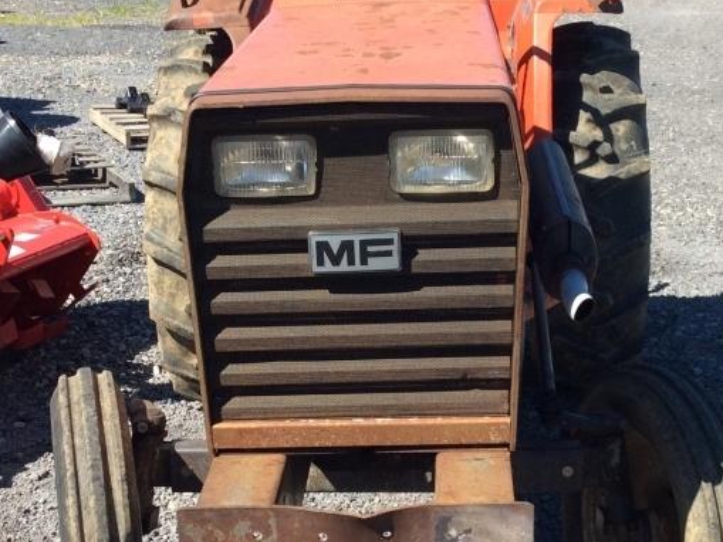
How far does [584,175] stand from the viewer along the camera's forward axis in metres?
4.42

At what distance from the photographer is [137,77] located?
1305cm

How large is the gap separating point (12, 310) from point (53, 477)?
1111 mm

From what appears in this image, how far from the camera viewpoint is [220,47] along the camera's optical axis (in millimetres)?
4901

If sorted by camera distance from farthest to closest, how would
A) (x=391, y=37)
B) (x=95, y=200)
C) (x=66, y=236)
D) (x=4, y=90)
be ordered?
1. (x=4, y=90)
2. (x=95, y=200)
3. (x=66, y=236)
4. (x=391, y=37)

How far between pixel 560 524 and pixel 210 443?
1462mm

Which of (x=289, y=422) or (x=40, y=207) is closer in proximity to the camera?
(x=289, y=422)

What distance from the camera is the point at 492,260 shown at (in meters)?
2.97

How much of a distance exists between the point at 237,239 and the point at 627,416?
3.70 ft

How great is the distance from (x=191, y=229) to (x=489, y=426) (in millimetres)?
816

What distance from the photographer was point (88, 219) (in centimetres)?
764

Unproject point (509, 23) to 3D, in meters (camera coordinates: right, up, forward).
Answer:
(0.54, 0.91, 4.97)

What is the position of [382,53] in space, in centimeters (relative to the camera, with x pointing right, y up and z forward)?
(5, 52, 323)

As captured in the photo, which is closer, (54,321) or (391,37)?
(391,37)

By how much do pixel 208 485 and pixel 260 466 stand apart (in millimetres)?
135

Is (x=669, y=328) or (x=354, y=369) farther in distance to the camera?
(x=669, y=328)

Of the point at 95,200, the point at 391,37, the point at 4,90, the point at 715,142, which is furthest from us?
the point at 4,90

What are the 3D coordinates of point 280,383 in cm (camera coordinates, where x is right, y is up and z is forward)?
(-19, -26, 313)

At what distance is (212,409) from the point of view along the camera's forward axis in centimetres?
315

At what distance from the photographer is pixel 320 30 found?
11.9 ft

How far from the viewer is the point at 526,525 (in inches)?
108

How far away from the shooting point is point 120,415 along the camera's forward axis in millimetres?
3252

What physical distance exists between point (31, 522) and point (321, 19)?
1814 millimetres
